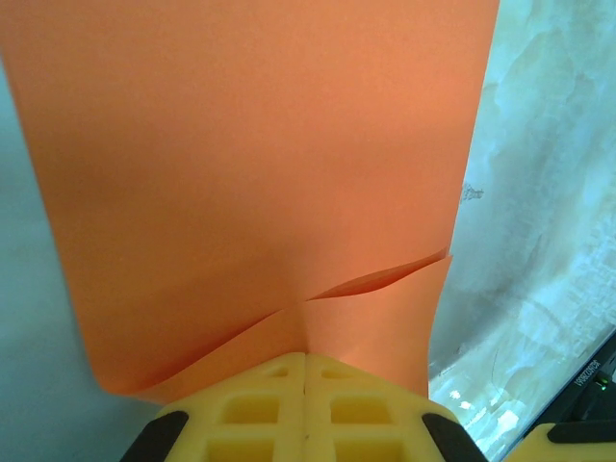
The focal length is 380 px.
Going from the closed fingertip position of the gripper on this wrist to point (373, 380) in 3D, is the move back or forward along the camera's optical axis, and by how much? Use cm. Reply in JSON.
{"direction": "back", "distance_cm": 1.9}

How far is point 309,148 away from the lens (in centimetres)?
7.3

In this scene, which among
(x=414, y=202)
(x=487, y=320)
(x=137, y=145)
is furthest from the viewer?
(x=487, y=320)

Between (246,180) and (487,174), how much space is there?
0.08m

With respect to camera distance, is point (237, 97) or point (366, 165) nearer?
point (237, 97)

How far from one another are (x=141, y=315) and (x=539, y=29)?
0.413 feet

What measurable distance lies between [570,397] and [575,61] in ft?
1.00

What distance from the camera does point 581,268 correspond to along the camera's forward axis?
221 mm

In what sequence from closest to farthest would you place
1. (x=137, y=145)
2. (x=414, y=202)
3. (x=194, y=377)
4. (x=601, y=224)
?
(x=137, y=145)
(x=194, y=377)
(x=414, y=202)
(x=601, y=224)

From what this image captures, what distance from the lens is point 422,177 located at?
0.10 meters

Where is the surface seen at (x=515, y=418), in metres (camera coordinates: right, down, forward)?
(0.144, 0.124, 0.253)

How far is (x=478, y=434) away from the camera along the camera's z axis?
21.4 centimetres

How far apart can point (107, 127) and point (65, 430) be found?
51mm

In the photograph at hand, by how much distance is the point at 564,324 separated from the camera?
0.24m

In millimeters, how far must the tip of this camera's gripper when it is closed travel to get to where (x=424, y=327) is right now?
50

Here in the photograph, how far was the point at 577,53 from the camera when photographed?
0.408 ft

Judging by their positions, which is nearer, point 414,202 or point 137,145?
point 137,145

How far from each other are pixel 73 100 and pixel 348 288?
0.07 metres

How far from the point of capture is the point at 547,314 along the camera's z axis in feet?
0.69

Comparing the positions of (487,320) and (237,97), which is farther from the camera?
(487,320)

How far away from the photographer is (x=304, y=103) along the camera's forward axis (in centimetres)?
6.9

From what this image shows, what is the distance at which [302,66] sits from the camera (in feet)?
0.22

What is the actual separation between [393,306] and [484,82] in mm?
65

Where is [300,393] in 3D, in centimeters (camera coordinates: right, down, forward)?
(0.0, 2.9, 7.0)

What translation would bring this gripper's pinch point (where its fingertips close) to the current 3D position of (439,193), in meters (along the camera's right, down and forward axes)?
(0.037, -0.045, 0.010)

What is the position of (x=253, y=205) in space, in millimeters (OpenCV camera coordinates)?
(-9, -5, 70)

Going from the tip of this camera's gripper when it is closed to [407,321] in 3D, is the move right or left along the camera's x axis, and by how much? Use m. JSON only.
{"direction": "right", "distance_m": 0.032}
